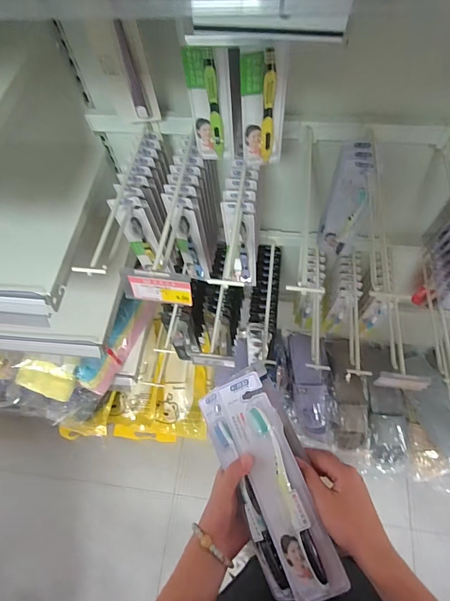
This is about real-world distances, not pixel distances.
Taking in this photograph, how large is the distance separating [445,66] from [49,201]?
0.661 m

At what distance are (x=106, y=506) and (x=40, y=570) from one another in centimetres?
49.2

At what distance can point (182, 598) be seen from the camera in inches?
14.73

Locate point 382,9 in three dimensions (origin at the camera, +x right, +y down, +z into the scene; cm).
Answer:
(24.0, -44.3, 55.1)

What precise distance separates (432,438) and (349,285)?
705 millimetres

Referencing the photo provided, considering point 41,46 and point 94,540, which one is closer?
point 41,46

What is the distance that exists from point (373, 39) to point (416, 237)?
36.6cm

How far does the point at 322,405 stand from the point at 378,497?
1.226 ft

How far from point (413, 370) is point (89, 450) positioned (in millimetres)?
1120

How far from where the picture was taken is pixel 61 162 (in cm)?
60.0

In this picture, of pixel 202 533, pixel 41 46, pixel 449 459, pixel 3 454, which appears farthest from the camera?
pixel 3 454

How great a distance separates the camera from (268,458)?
1.366 feet

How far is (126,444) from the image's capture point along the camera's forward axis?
1.271 m

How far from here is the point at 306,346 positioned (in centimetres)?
124.9

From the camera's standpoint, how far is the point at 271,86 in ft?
1.118

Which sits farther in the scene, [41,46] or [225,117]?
[41,46]

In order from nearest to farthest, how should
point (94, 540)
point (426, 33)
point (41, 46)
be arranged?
point (41, 46) → point (426, 33) → point (94, 540)

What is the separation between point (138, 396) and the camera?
1184 millimetres

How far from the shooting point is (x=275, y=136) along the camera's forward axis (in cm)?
40.3

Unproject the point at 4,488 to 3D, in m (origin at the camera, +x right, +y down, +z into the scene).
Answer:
(-0.905, 0.772, 1.488)

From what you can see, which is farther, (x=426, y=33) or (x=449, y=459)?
(x=449, y=459)

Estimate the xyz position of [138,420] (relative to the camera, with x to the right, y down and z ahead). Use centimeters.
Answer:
(-28.3, 39.0, 118.2)

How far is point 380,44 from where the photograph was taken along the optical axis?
0.582 meters
